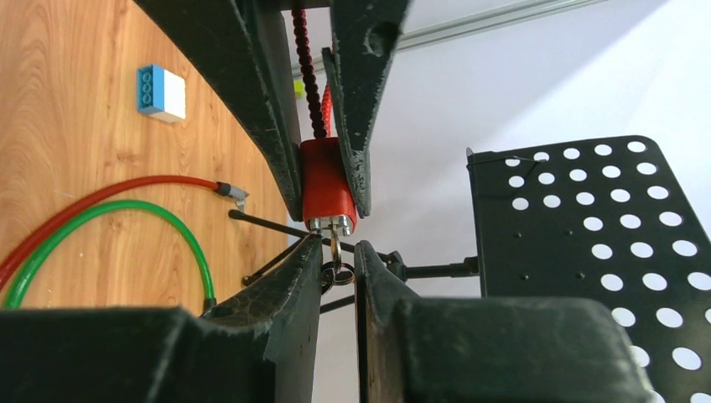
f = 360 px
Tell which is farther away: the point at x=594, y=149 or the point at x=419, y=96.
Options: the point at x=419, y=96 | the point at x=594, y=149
the point at x=419, y=96
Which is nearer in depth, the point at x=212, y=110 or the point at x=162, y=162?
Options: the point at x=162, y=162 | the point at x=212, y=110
the point at x=162, y=162
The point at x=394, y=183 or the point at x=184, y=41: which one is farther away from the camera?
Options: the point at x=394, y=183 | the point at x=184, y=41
the point at x=394, y=183
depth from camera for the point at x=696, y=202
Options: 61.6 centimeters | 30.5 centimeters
61.6 centimeters
